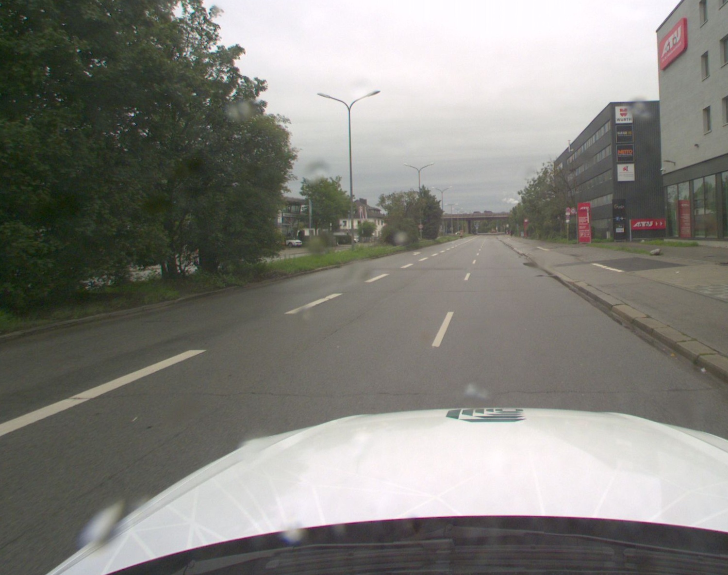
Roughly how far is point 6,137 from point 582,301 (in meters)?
10.1

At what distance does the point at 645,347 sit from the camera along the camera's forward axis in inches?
220

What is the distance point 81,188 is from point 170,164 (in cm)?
196

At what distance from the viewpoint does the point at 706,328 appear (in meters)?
5.56

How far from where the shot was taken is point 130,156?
10.7 metres

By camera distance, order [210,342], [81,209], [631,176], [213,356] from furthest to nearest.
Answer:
1. [631,176]
2. [81,209]
3. [210,342]
4. [213,356]

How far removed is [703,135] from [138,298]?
2788cm

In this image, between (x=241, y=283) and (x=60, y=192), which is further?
(x=241, y=283)

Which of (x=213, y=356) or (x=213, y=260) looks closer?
(x=213, y=356)

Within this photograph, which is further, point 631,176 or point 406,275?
point 631,176

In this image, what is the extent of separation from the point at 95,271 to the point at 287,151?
25.8ft

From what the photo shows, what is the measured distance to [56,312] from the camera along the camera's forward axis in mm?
10182

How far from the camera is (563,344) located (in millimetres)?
5943

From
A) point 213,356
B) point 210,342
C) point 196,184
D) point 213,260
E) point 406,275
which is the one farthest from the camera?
point 406,275

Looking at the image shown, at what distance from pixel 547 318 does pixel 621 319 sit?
131 centimetres

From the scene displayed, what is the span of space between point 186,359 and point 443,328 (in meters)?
3.48

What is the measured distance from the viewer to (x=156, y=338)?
26.8ft

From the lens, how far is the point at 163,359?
6.81m

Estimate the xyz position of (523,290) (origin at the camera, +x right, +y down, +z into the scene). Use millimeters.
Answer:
(4149, 117, 11690)

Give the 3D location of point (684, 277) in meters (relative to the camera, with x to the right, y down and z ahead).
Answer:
(8.19, -0.14, 10.58)

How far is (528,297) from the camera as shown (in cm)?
1031

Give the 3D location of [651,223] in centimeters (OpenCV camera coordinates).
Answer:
(2488, -523, 3610)

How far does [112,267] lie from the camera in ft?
34.6
